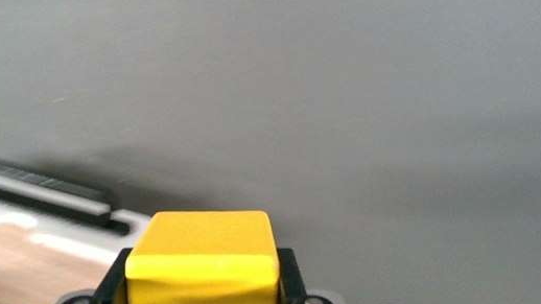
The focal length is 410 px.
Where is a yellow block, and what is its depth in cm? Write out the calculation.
Location: (203, 269)
Edges: (128, 296), (277, 296)
Apparent size = 277 - 128 = 149 px
Real size ~ 4.7 cm
Distance from the camera = focal length * real size / apparent size = 410 * 4.7 / 149 = 12.9 cm
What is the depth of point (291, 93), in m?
0.468
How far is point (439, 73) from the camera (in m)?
0.446
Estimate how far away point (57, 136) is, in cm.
51.3
